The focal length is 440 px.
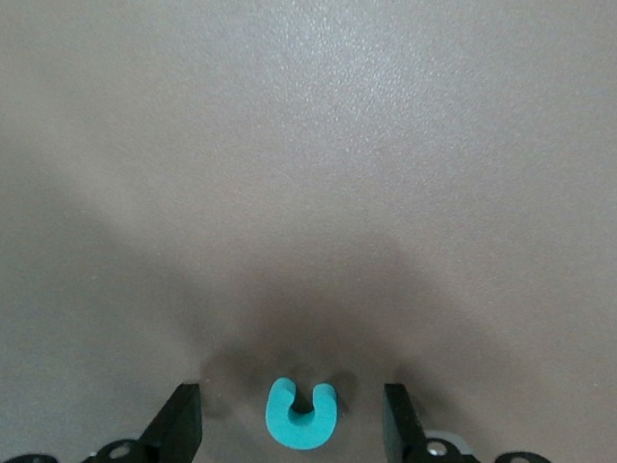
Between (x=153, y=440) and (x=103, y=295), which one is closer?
(x=153, y=440)

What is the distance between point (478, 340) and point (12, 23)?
18.7cm

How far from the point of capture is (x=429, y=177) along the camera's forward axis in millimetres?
143

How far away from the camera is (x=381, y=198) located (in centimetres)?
14.5

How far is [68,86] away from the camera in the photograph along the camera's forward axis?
145 mm

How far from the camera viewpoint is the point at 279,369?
152mm

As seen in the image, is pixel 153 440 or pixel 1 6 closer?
pixel 153 440

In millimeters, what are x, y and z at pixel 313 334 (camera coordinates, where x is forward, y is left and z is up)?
(151, -2, -36)

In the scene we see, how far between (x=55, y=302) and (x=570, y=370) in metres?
0.180

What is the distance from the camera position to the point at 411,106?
0.464ft

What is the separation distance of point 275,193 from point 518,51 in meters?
0.090

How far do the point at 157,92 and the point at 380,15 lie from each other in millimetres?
76

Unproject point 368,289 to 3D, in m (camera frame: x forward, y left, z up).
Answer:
(0.148, -0.021, -0.020)

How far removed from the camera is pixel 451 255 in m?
0.146

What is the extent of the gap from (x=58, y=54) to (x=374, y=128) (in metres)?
0.106

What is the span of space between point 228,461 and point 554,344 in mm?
122

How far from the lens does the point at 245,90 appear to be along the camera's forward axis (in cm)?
14.3

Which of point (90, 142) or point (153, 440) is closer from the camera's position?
point (153, 440)

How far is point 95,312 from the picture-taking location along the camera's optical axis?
15.3 cm

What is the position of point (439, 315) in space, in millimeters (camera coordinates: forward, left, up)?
(148, -45, -29)

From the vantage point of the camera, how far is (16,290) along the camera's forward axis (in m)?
0.153
